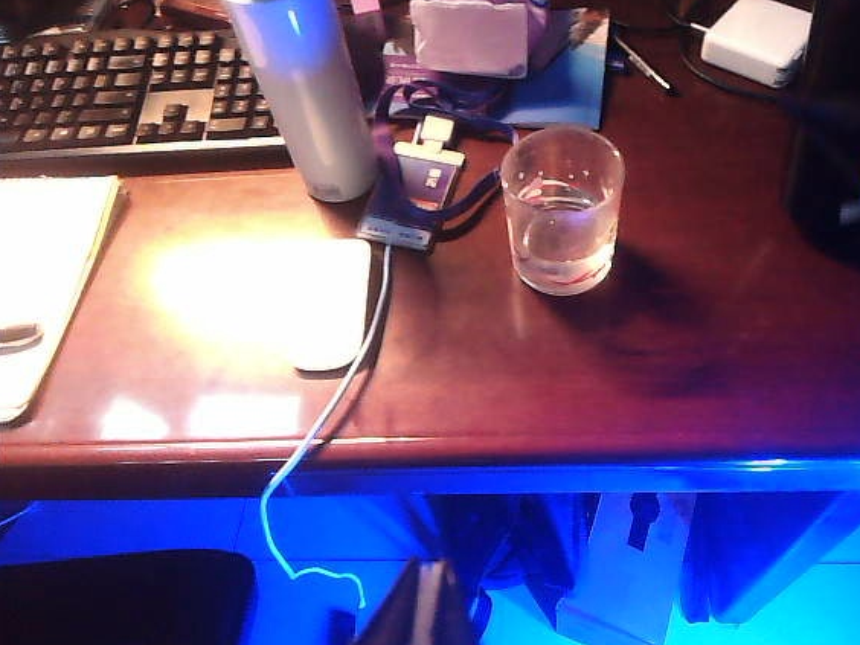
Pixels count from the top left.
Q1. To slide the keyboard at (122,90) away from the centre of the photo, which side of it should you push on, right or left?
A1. Right.

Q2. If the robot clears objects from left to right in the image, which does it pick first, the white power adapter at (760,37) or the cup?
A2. The cup.

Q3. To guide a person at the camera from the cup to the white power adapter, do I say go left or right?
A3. Right.

